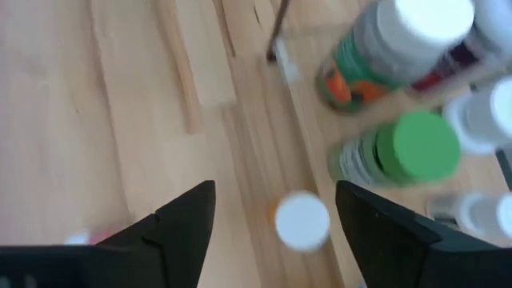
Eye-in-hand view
Q1. would 19 centimetres of forward travel leave the gripper short of the white cap @ (302, 221)
A1. No.

Q2. Can you confirm the jaws are lined up with the white cap @ (302, 221) to within 3.4 centimetres?
A2. No.

